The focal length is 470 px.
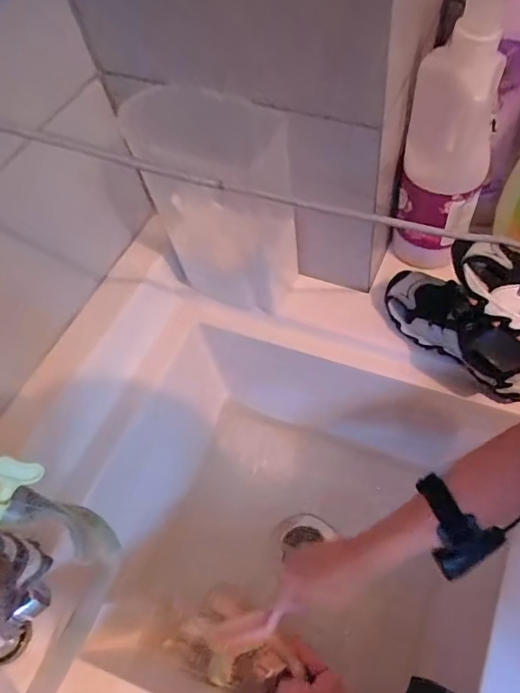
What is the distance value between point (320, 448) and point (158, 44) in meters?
0.510

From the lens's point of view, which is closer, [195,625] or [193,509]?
[195,625]

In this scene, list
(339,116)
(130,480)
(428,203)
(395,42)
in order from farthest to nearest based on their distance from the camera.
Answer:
(395,42) > (130,480) > (428,203) > (339,116)

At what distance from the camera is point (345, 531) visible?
0.647 meters

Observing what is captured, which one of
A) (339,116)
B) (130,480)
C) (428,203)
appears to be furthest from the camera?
(130,480)

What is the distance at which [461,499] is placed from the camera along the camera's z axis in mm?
406

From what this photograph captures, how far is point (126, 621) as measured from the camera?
565 millimetres

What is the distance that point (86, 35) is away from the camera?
568 mm

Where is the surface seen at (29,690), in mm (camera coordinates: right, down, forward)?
(-223, 338, 427)

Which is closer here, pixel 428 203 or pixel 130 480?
pixel 428 203

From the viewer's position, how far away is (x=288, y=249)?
0.654 meters

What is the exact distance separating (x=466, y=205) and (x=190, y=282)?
36.0 cm

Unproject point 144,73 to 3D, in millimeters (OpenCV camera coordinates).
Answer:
(-108, -262, 577)

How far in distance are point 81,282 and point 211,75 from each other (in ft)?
0.865

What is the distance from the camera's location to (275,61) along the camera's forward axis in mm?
496

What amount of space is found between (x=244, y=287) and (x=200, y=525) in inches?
13.31

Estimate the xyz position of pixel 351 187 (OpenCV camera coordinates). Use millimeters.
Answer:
(111, -168, 573)

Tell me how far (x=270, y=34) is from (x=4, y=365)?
0.435 meters

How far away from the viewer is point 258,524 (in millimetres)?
662

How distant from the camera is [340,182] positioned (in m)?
0.574

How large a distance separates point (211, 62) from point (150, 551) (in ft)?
1.848

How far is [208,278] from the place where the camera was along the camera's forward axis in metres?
0.666
